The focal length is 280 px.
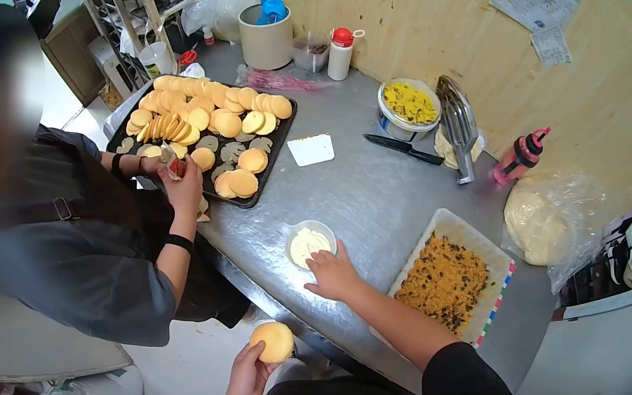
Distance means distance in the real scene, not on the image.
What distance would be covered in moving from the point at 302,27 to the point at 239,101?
414mm

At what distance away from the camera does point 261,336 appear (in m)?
0.447

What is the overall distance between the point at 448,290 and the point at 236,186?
0.616 metres

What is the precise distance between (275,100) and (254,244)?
17.39 inches

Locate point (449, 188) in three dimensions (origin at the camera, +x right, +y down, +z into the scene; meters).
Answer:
(0.415, -0.019, 0.782)

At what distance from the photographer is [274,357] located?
0.425m

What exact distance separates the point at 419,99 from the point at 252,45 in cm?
59.2

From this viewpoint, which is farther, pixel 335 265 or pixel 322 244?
pixel 322 244

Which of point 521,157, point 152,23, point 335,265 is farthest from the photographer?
point 152,23

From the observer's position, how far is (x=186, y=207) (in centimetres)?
50.8

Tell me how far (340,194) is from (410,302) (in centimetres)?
34.4

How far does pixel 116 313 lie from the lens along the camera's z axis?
285mm

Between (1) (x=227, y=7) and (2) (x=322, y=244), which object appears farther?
(1) (x=227, y=7)

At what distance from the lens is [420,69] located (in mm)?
771

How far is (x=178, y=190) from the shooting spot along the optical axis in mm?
517

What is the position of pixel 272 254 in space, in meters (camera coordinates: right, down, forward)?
(-0.108, 0.145, 0.685)

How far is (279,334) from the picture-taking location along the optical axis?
17.59 inches

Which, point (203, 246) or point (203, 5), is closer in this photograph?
point (203, 246)

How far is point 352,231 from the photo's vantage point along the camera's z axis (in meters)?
0.716

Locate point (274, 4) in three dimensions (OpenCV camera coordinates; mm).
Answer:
(-130, -651, 757)

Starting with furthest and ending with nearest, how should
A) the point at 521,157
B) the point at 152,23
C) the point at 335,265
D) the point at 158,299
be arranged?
1. the point at 152,23
2. the point at 521,157
3. the point at 335,265
4. the point at 158,299

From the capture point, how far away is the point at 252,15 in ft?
2.701

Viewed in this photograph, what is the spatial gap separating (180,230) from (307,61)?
2.460 feet
